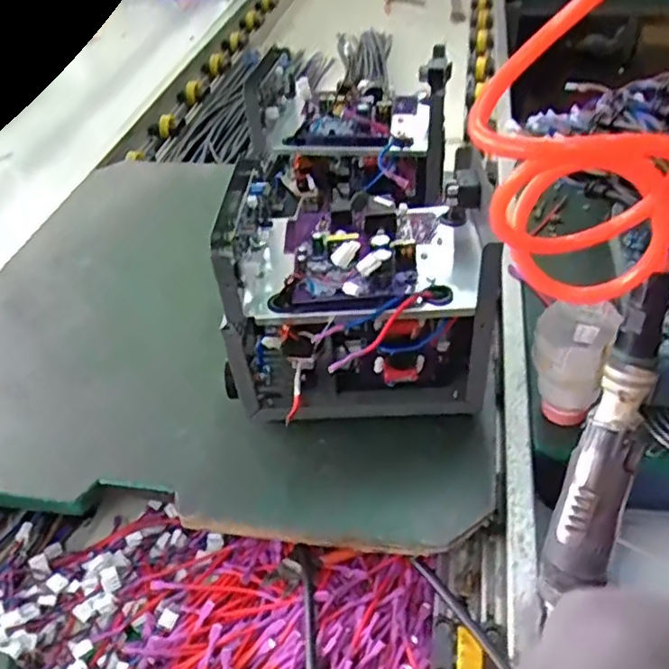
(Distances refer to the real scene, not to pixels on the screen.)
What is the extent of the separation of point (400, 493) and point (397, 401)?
0.259 ft

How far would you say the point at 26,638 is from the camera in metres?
0.529

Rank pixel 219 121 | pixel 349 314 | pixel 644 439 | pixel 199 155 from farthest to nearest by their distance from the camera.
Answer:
pixel 219 121
pixel 199 155
pixel 644 439
pixel 349 314

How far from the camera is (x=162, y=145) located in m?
1.166

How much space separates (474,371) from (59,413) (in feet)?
1.242

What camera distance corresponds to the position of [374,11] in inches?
70.44

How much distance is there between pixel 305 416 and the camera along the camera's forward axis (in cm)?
57.6

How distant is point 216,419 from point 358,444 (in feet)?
0.415

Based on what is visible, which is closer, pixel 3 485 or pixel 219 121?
pixel 3 485

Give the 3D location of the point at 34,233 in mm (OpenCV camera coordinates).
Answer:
(-406, -137, 903)

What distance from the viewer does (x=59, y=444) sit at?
23.36 inches

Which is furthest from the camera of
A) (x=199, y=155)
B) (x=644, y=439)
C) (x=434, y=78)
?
(x=199, y=155)

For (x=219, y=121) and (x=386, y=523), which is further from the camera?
(x=219, y=121)

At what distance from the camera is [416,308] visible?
50.7cm

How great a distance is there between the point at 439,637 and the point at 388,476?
0.138m

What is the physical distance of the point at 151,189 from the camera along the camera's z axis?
1.003 meters

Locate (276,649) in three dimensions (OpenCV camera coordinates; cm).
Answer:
(-4.5, 24.3, 51.4)

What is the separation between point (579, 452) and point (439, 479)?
0.182 meters

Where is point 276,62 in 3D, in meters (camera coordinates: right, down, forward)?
(-0.068, -0.317, 0.777)

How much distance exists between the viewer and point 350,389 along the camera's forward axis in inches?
24.20

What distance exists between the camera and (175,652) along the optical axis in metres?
0.513

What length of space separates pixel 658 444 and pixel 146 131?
993mm
